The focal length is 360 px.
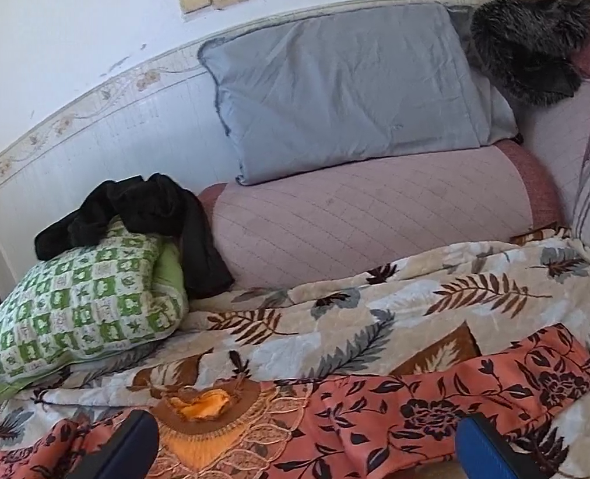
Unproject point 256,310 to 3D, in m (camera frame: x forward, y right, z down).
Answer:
(0.634, -0.069, 0.128)

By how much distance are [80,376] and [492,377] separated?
67.4 cm

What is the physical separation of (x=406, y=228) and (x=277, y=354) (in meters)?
0.324

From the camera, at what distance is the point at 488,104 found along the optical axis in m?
0.706

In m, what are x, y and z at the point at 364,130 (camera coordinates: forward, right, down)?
(0.715, 0.141, -0.232)

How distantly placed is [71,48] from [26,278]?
2.194ft

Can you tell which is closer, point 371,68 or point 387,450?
point 387,450

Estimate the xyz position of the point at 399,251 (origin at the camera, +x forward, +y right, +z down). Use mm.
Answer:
(630, 187, 18)

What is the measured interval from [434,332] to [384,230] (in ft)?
0.749

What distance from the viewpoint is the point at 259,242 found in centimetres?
65.8

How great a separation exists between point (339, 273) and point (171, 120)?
591mm

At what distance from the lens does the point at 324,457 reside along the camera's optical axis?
317 mm

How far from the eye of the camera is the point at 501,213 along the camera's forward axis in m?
0.608

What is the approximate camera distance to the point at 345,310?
55.9cm

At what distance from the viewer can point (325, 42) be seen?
700 millimetres

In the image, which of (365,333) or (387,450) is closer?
(387,450)

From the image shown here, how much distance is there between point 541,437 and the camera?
25.6 centimetres

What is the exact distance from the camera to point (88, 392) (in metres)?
0.476

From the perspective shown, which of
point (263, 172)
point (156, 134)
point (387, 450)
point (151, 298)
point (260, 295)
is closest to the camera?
point (387, 450)

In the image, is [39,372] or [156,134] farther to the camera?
[156,134]

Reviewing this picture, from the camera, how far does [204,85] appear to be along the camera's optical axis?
0.826 meters

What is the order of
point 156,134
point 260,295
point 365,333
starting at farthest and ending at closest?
point 156,134
point 260,295
point 365,333

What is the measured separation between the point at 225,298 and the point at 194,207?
0.651 ft
